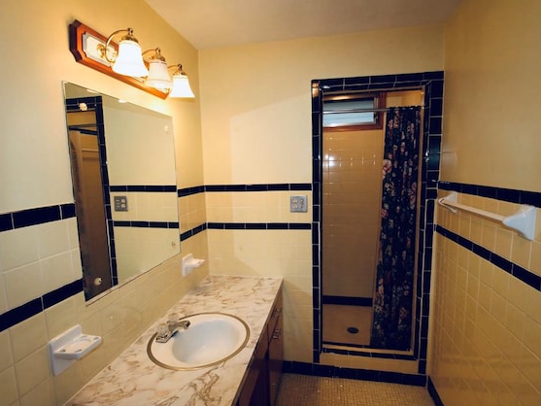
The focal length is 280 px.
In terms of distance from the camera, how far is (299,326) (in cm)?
212

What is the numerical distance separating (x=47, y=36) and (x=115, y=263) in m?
0.87

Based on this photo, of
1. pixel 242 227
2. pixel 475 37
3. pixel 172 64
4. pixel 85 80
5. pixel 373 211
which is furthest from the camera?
pixel 373 211

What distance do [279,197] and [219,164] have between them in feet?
1.66

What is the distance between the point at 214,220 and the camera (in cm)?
211

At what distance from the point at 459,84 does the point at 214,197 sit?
1672 millimetres

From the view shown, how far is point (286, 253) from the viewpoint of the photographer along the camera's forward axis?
2050 millimetres

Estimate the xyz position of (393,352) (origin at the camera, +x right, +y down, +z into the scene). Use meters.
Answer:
(0.92, 1.12, 2.11)

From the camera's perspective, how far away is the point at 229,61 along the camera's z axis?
195cm

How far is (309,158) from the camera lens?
1929mm

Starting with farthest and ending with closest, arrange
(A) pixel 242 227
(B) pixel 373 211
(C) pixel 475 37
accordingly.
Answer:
1. (B) pixel 373 211
2. (A) pixel 242 227
3. (C) pixel 475 37

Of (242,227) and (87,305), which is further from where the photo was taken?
(242,227)

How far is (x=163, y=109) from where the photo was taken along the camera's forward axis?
1.57m

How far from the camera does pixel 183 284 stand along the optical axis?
1.76m

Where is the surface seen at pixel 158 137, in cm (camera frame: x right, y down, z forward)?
(-63, -37, 155)

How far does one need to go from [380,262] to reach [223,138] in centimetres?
165

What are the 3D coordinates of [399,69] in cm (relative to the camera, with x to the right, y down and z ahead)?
(82, -85, 178)

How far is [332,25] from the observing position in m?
1.69

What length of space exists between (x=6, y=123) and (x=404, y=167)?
2.34m

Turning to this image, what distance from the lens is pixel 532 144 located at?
985mm

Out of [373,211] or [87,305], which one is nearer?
[87,305]

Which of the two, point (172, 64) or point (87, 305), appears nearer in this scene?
point (87, 305)

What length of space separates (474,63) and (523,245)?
2.95 ft
